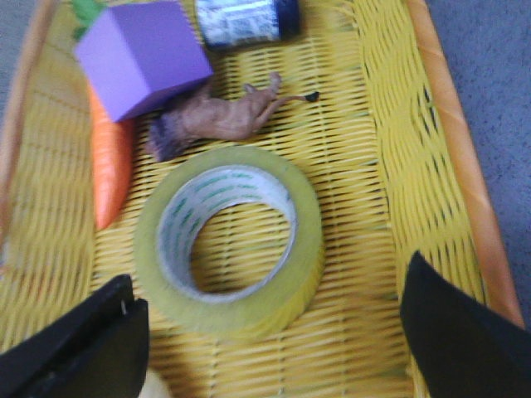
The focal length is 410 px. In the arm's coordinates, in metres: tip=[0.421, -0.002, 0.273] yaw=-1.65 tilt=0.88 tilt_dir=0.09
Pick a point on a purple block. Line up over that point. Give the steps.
Purple block: pixel (141, 55)
Going straight down, the gripper lands at: (325, 359)
Error right in the picture ≈ -0.094 m
Error up in the picture ≈ 0.178 m
Picture right, in the arm's axes = (cos(yaw), sin(yaw)) = (cos(-1.65), sin(-1.65)) = (-0.079, -0.997)
Picture up, in the arm's axes = (-sin(yaw), cos(yaw)) = (0.997, -0.079)
Move = error right × picture right + error up × picture up = -0.094 × (-0.079, -0.997) + 0.178 × (0.997, -0.079) = (0.185, 0.080) m
Target = tip + move = (0.421, -0.002) + (0.185, 0.080) = (0.606, 0.078) m
Length of the move = √(0.185² + 0.080²) = 0.202 m
Lined up already (within 0.02 m)? 0.202 ≥ 0.02, so no
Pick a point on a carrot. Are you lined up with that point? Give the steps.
Carrot: pixel (111, 137)
Going straight down, the gripper lands at: (325, 359)
Error right in the picture ≈ -0.141 m
Error up in the picture ≈ 0.156 m
Picture right, in the arm's axes = (cos(yaw), sin(yaw)) = (cos(-1.65), sin(-1.65)) = (-0.079, -0.997)
Picture up, in the arm's axes = (-sin(yaw), cos(yaw)) = (0.997, -0.079)
Move = error right × picture right + error up × picture up = -0.141 × (-0.079, -0.997) + 0.156 × (0.997, -0.079) = (0.167, 0.128) m
Target = tip + move = (0.421, -0.002) + (0.167, 0.128) = (0.588, 0.126) m
Length of the move = √(0.167² + 0.128²) = 0.210 m
Lined up (within 0.02 m)? 0.210 ≥ 0.02, so no
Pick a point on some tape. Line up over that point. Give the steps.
Tape: pixel (226, 177)
Going straight down, the gripper lands at: (325, 359)
Error right in the picture ≈ -0.050 m
Error up in the picture ≈ 0.106 m
Picture right, in the arm's axes = (cos(yaw), sin(yaw)) = (cos(-1.65), sin(-1.65)) = (-0.079, -0.997)
Picture up, in the arm's axes = (-sin(yaw), cos(yaw)) = (0.997, -0.079)
Move = error right × picture right + error up × picture up = -0.050 × (-0.079, -0.997) + 0.106 × (0.997, -0.079) = (0.110, 0.041) m
Target = tip + move = (0.421, -0.002) + (0.110, 0.041) = (0.531, 0.039) m
Length of the move = √(0.110² + 0.041²) = 0.117 m
Lined up already (within 0.02 m)? 0.117 ≥ 0.02, so no
